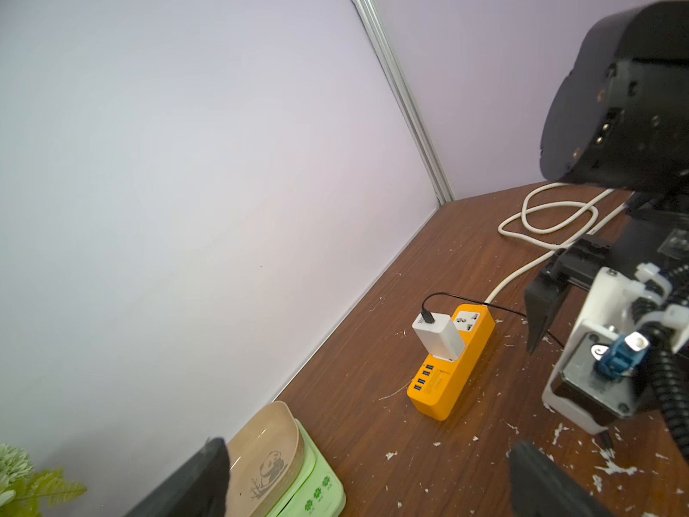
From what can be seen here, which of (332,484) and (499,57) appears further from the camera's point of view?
(499,57)

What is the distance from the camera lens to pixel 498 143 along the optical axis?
667 millimetres

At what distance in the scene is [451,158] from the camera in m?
0.779

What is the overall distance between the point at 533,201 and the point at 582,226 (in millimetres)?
141

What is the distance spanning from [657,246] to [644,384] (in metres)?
0.077

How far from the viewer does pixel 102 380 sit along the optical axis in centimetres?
47.3

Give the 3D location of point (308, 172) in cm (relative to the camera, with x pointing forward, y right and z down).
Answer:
(64.9, -7.5, -17.0)

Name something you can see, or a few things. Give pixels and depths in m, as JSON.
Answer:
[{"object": "orange power strip", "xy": [448, 367], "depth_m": 0.350}, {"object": "white adapter", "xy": [437, 334], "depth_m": 0.347}]

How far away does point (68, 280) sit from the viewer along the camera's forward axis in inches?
17.89

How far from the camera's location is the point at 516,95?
0.585 m

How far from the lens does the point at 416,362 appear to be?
42.9cm

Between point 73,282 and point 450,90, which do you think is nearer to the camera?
point 73,282

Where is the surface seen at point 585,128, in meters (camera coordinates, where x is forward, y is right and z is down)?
(0.135, 0.115, -0.058)

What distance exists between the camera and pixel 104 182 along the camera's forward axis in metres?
0.477

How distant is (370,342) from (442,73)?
58.3cm

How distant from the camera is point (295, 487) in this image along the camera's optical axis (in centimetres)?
34.7

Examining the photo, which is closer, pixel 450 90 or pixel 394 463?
pixel 394 463

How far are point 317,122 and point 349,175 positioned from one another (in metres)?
0.126
